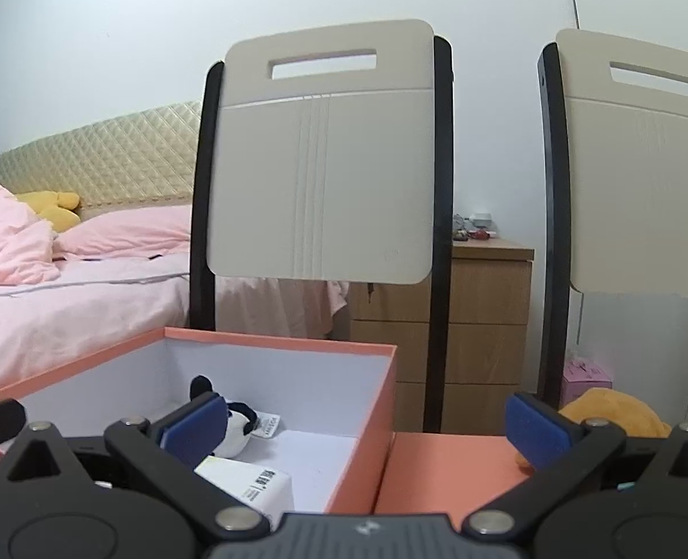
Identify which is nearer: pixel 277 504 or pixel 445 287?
pixel 277 504

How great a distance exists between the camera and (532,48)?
3.783 feet

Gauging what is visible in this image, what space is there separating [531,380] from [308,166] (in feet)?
3.580

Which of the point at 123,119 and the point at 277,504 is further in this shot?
the point at 123,119

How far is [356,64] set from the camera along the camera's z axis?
504 millimetres

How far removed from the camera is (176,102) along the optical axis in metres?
1.405

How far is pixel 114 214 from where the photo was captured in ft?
3.418

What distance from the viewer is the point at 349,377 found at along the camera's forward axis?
46.2cm

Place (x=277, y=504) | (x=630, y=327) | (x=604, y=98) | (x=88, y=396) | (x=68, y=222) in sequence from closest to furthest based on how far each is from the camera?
1. (x=277, y=504)
2. (x=88, y=396)
3. (x=604, y=98)
4. (x=630, y=327)
5. (x=68, y=222)

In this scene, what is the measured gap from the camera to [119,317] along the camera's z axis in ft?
1.493

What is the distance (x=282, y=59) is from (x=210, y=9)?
1.191m

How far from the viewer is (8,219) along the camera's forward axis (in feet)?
2.541

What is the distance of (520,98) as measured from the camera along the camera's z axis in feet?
3.895

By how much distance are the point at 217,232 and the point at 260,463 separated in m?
0.293

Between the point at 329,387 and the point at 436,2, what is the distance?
131.3 cm

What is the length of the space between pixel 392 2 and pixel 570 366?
1.279m

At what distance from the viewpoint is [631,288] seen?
408mm

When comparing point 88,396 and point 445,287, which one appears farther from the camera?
point 445,287

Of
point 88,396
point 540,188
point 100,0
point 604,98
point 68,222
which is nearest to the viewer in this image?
point 88,396

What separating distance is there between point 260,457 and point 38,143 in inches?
72.81

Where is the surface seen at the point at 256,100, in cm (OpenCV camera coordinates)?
(-11.6, -23.6, 52.6)

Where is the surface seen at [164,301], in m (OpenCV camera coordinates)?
(-0.239, 0.028, 0.540)

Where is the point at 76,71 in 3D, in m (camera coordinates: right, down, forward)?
(-1.214, -0.946, 1.499)
